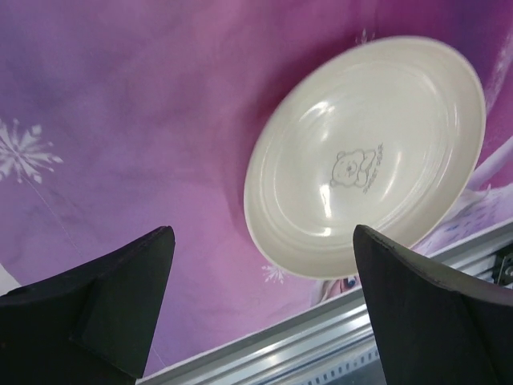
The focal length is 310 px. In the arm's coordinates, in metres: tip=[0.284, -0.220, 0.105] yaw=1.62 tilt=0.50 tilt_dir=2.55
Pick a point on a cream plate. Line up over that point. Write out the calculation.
Cream plate: at (373, 143)
Where the gripper would land: (226, 168)
Offset right in the picture ~ 0.117 m
Offset up in the picture ~ 0.005 m
Picture right, in the arm's axes = (cos(yaw), sin(yaw)) = (cos(1.62), sin(1.62)) = (-0.049, 0.999)
Picture up, in the arm's axes = (-sin(yaw), cos(yaw)) = (-0.999, -0.049)
Move = offset right * picture right + offset up * picture up = 0.117 * (-0.049, 0.999) + 0.005 * (-0.999, -0.049) = (-0.011, 0.117) m
Goal = tip + move = (0.284, -0.220) + (-0.011, 0.117) = (0.273, -0.103) m
Length of the move = sqrt((-0.011)**2 + 0.117**2) = 0.118 m
Lined up before moving (within 0.02 m)? 0.118 >= 0.02, so no
